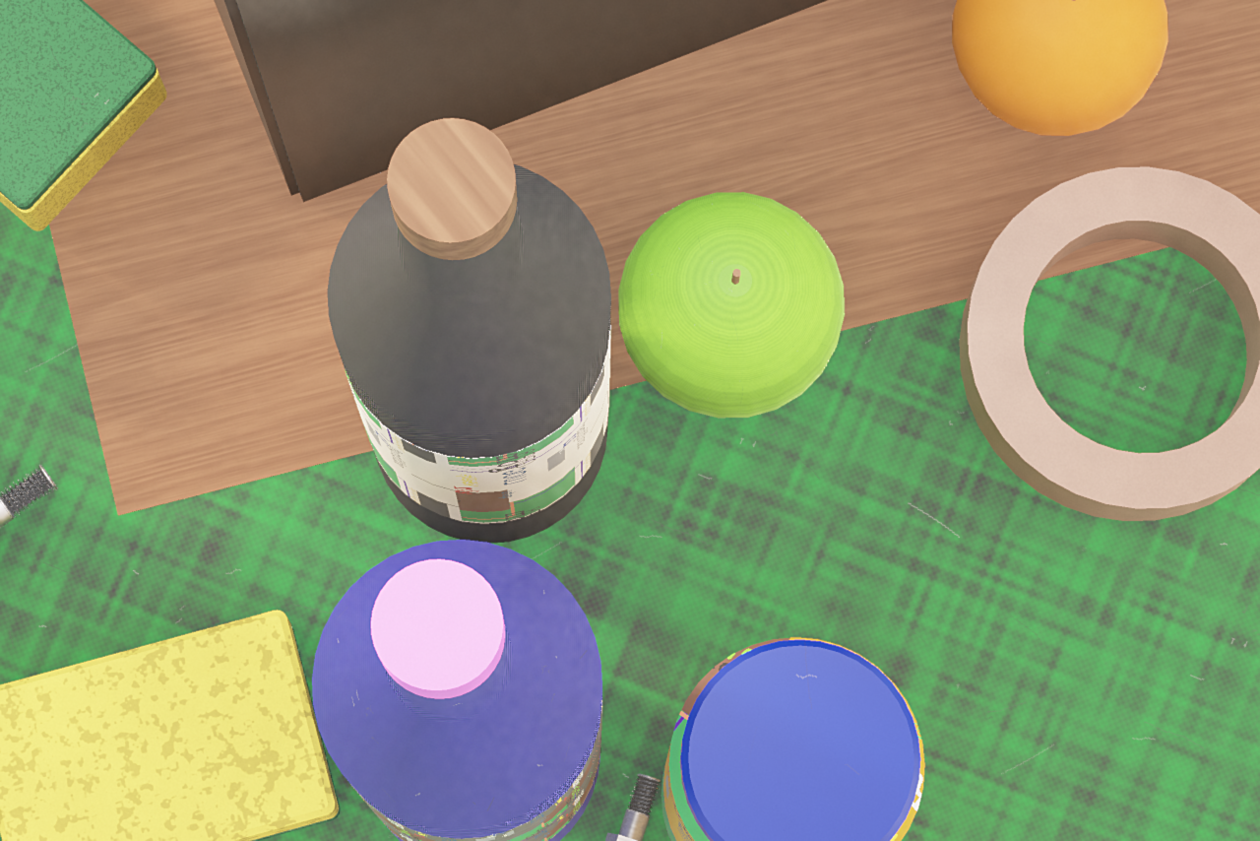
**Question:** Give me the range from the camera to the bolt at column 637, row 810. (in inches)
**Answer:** I'd estimate 40.7 inches.

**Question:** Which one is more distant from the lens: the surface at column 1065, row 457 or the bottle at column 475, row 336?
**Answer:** The more distant is the surface at column 1065, row 457.

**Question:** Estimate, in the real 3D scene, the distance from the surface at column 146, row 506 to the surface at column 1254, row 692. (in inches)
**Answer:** Roughly 14.2 inches.

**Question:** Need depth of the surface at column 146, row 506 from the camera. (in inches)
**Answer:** I'd say 41.7 inches.

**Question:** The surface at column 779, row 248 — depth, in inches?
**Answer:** That's 39.9 inches.

